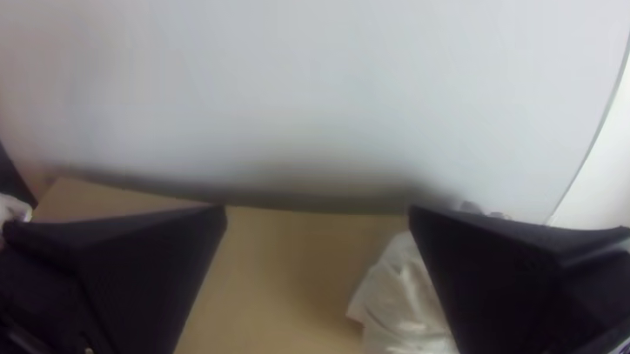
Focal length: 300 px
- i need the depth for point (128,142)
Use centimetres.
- About 69.9cm
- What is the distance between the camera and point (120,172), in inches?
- About 31.3in
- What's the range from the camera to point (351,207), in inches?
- About 29.9in
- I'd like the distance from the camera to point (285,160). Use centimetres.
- About 67.0cm
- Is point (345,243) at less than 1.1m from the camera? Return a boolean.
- True
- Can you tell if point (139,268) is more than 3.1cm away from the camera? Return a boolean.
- True
